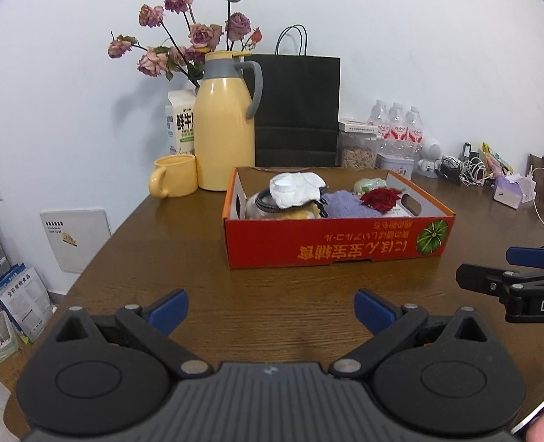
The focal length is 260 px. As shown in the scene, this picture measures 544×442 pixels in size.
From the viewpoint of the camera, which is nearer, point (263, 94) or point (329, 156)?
point (263, 94)

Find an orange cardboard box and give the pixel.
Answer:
(338,243)

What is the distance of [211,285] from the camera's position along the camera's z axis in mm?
292

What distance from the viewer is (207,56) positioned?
46.3cm

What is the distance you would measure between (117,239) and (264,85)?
1.645 feet

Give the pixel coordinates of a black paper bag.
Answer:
(296, 109)

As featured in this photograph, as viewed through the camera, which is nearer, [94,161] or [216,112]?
[216,112]

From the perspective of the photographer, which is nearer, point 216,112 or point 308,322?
point 308,322

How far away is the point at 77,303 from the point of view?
244 mm

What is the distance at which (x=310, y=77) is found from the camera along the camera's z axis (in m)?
0.589

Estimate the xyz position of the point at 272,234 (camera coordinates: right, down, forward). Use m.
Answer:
(0.001, 0.016, 0.296)

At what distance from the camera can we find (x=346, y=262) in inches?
13.13

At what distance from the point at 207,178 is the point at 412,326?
53.3cm

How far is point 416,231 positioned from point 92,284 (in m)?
0.438

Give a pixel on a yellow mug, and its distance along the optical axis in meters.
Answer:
(174, 175), 0.515 meters

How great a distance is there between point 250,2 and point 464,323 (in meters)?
0.853

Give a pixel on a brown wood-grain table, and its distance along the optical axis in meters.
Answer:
(273, 283), 0.297 meters

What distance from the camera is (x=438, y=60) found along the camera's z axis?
628 millimetres

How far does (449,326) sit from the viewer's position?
0.069 meters

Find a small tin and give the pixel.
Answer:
(396,164)

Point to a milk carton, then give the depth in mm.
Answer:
(181, 123), 567 mm

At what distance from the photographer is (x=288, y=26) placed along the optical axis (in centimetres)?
60.6

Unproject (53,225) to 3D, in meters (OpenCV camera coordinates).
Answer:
(-0.978, 0.011, 0.864)
